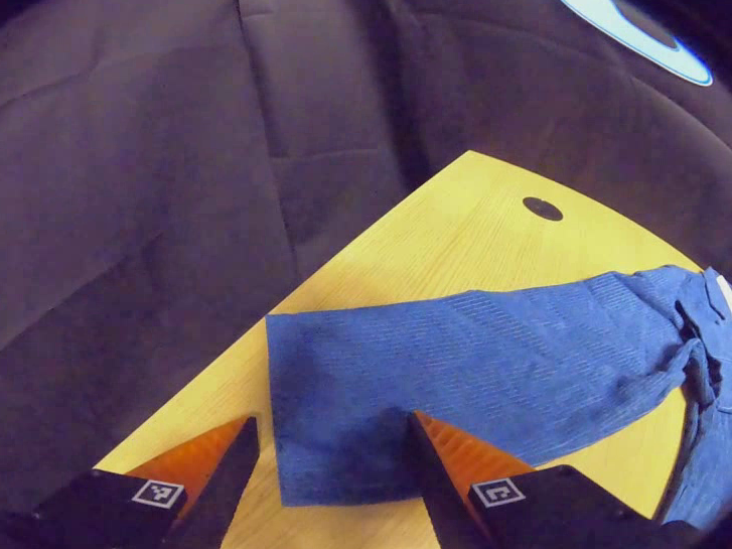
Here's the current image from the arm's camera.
Distance of the surface at (x=102, y=482) from the lens (centimetres)? A rough figure will do. Use a full sentence. -> The camera sees the surface at (x=102, y=482) at a depth of 5 cm.
How far from the camera would you say the surface at (x=565, y=187) is (centimetres)? A rough figure will do. Use a full sentence. -> In this image, the depth of the surface at (x=565, y=187) is roughly 43 cm.
Tell me the distance from the camera to the surface at (x=95, y=495). Measure in centimetres. A rough figure will do. Use a full sentence. -> The distance between the lens and the surface at (x=95, y=495) is 5 cm.
Say whether the surface at (x=374, y=70) is located less than 90 cm from the camera that shot this. -> yes
Which of the surface at (x=110, y=479) or the surface at (x=494, y=475) is the shorter distance from the camera? Use a full sentence. -> Looking at the surface at (x=110, y=479) and the surface at (x=494, y=475), what sits nearer the lens is the surface at (x=110, y=479).
How far off is the surface at (x=110, y=479) from the surface at (x=361, y=507) (centimetres)? A rough figure will do. Use a full sentence. -> From the surface at (x=361, y=507) to the surface at (x=110, y=479) it is 13 cm.
How far does the camera sit from the surface at (x=361, y=507) (centimetres)? A rough figure will do. Use a full sentence. -> From where the picture was taken, the surface at (x=361, y=507) is about 13 cm away.
